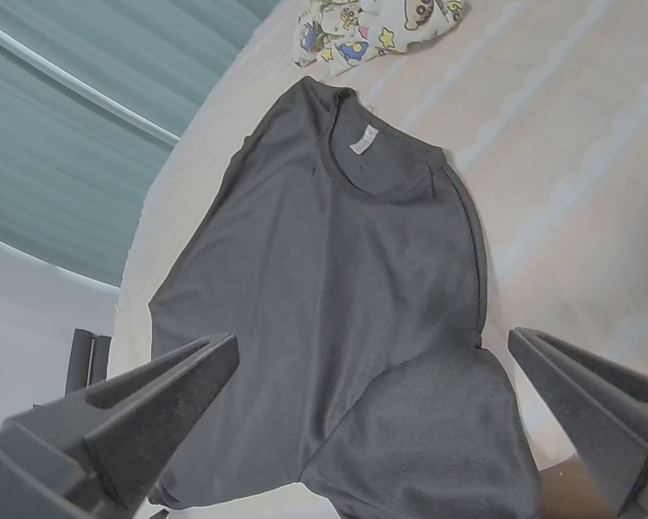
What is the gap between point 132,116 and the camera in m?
1.429

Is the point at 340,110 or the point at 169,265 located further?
the point at 169,265

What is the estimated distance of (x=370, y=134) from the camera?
27.0 cm

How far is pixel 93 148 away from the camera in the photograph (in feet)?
4.895

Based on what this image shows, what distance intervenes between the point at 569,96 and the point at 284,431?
0.334 metres

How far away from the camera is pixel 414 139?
0.741ft

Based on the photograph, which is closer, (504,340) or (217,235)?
(504,340)

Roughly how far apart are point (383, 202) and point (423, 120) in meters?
0.081

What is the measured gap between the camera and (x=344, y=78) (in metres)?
0.342

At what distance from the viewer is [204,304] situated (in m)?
0.435

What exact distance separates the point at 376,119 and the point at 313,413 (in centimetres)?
26.5

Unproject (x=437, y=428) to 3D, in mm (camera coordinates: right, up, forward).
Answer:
(62, -101, 159)

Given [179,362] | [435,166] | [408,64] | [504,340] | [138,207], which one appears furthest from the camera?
[138,207]

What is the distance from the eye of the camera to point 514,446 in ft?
0.419

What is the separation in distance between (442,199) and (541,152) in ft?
0.242

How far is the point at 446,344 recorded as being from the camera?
165mm

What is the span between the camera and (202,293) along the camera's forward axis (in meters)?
0.450

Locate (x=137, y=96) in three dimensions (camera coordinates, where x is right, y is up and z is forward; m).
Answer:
(-1.069, 0.832, 1.354)

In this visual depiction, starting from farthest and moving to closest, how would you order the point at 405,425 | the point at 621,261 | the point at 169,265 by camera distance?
the point at 169,265
the point at 405,425
the point at 621,261

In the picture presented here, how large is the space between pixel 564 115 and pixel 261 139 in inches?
15.56

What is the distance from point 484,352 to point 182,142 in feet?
4.589

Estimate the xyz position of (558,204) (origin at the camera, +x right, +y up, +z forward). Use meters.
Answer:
(0.132, 0.025, 0.135)

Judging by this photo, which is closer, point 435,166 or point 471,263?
point 471,263
